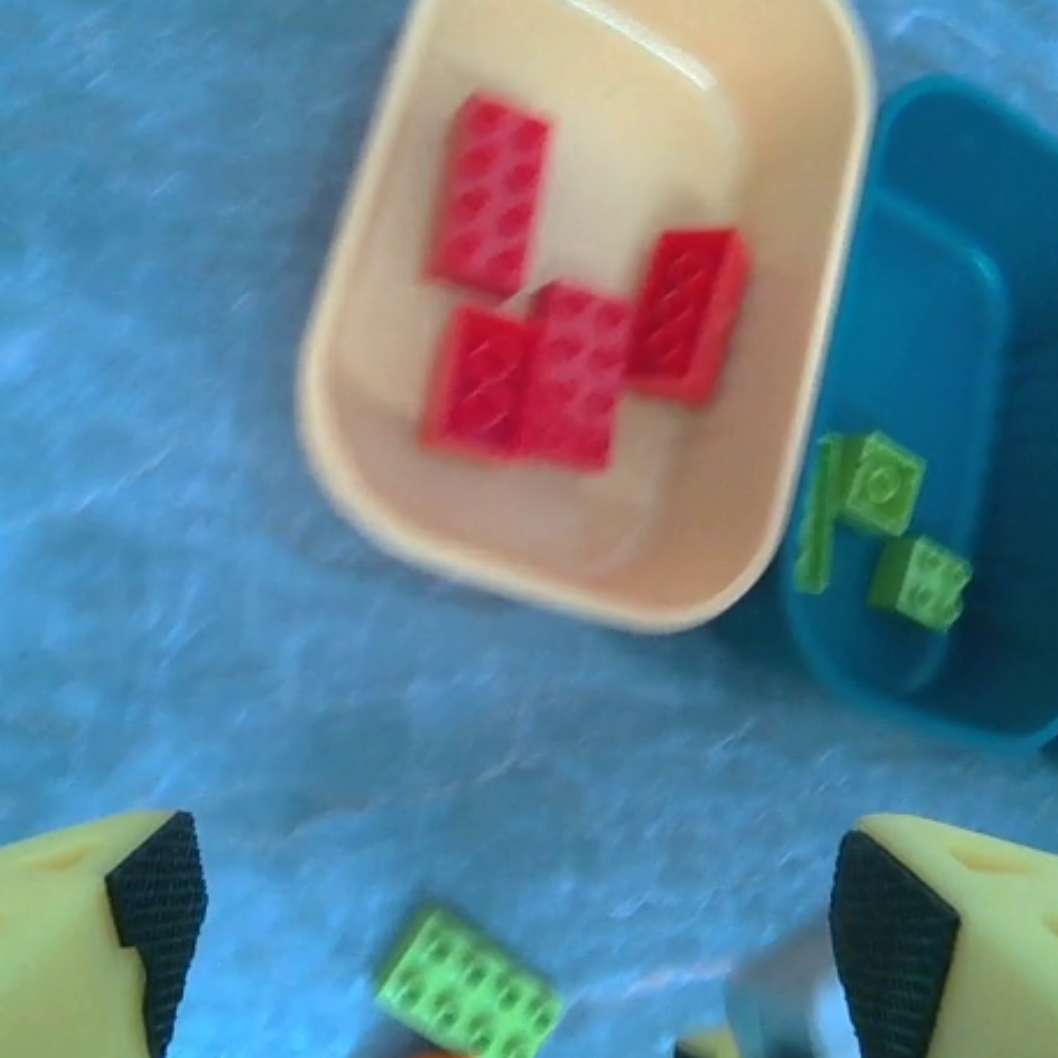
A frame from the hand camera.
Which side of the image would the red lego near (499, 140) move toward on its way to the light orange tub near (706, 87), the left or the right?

right

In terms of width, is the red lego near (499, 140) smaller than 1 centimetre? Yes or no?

no

